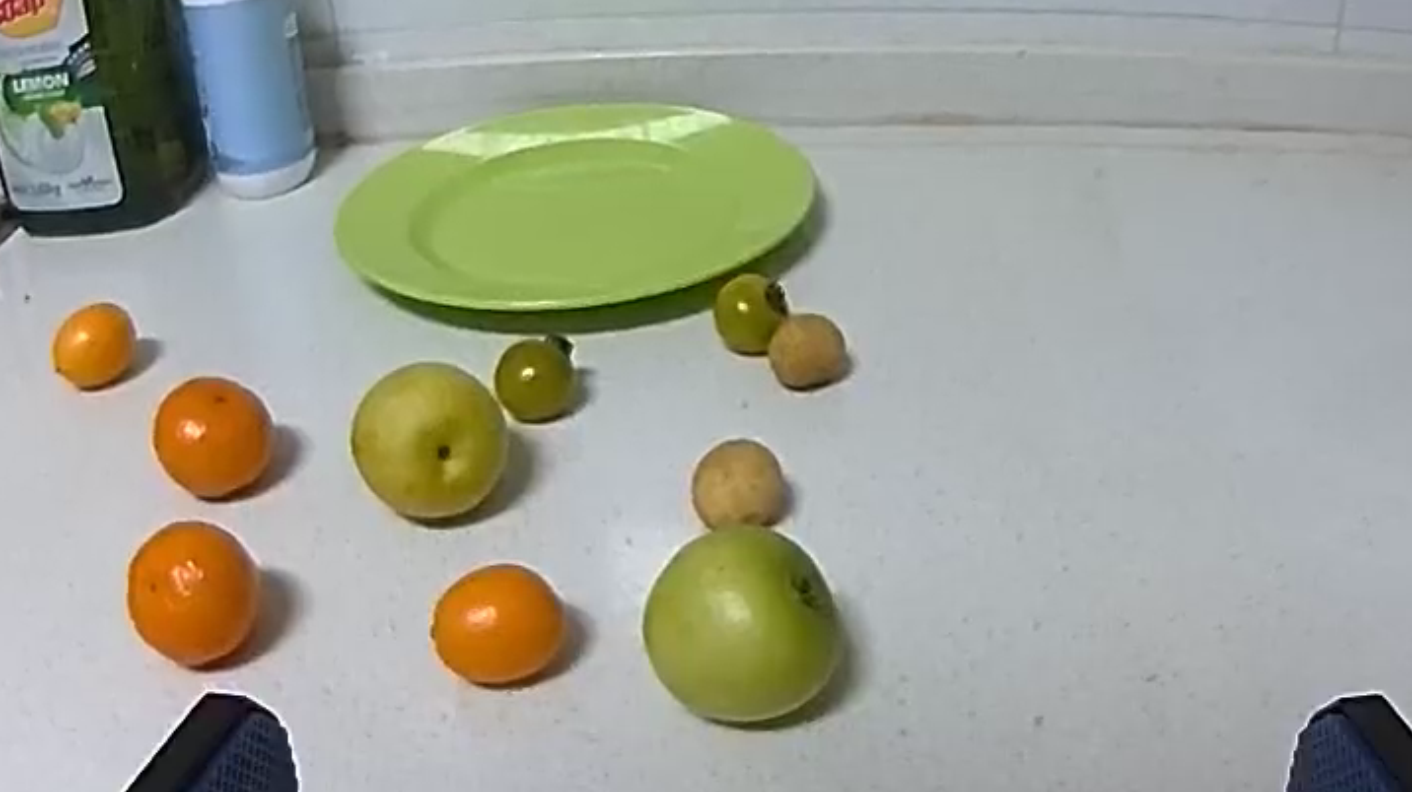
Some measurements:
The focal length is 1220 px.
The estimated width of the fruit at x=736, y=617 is 0.048 meters.
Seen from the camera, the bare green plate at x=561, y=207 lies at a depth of 0.578 meters.
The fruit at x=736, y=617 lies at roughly 0.288 meters from the camera.
